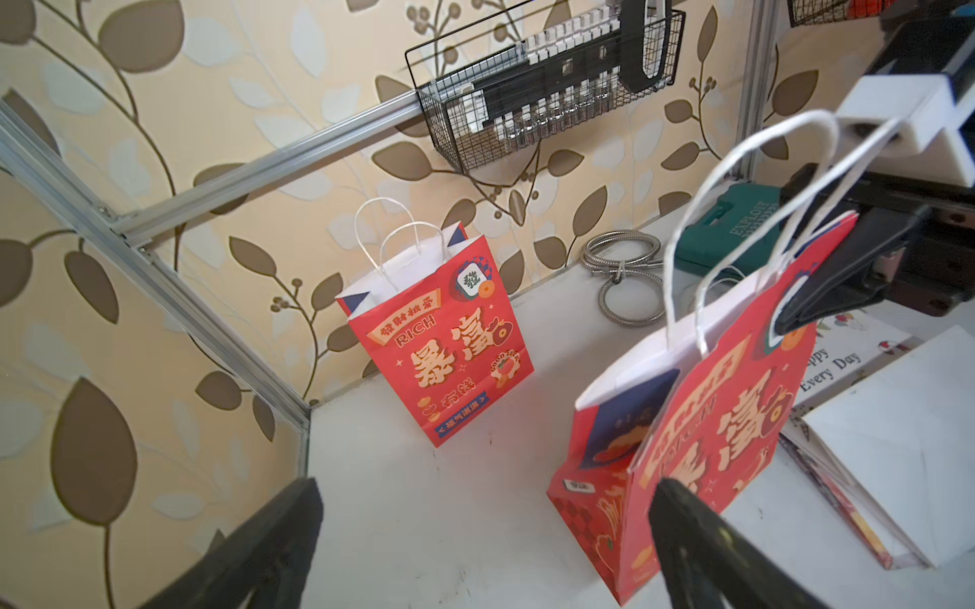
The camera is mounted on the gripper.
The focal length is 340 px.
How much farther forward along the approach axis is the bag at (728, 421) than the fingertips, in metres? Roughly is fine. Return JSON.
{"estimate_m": 0.11}
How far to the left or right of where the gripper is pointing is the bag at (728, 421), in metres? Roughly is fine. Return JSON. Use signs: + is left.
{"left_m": -0.17}
